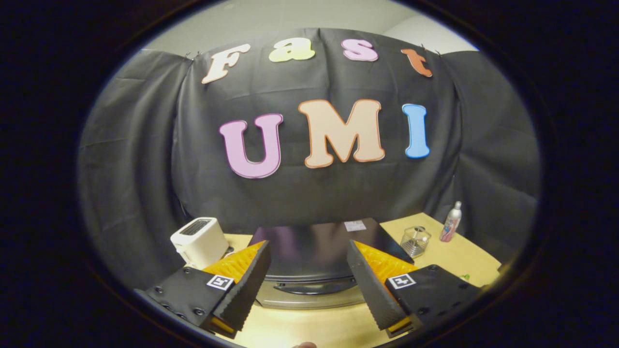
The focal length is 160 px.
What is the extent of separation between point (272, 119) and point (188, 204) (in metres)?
0.653

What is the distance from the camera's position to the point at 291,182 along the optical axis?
0.639 metres

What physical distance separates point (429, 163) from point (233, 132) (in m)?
0.949

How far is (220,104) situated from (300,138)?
1.404ft

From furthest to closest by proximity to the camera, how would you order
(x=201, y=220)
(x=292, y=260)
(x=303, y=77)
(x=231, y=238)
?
(x=231, y=238) → (x=303, y=77) → (x=201, y=220) → (x=292, y=260)

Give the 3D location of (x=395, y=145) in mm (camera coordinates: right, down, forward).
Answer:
(369, -180, 628)

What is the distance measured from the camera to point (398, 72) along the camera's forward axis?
54.4cm

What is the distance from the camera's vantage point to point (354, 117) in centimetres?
59.0

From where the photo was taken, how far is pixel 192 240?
0.329m

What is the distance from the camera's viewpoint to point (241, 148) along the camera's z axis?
1.953 feet

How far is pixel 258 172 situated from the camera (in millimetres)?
621

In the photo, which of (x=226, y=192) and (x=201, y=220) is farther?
(x=226, y=192)

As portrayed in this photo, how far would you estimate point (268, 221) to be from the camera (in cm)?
67.2

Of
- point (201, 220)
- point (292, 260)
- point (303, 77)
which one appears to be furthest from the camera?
point (303, 77)

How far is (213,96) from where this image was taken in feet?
1.778

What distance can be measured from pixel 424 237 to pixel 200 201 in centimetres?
96.0

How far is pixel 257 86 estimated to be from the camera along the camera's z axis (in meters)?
0.546

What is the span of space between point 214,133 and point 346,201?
2.244 feet

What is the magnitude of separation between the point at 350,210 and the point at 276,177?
0.359 metres

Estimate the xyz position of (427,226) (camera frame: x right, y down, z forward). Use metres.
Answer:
(0.552, 0.257, 0.584)

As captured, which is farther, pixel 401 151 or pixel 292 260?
pixel 401 151

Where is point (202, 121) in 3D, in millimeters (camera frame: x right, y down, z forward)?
(-520, -317, 562)

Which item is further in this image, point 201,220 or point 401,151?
point 401,151
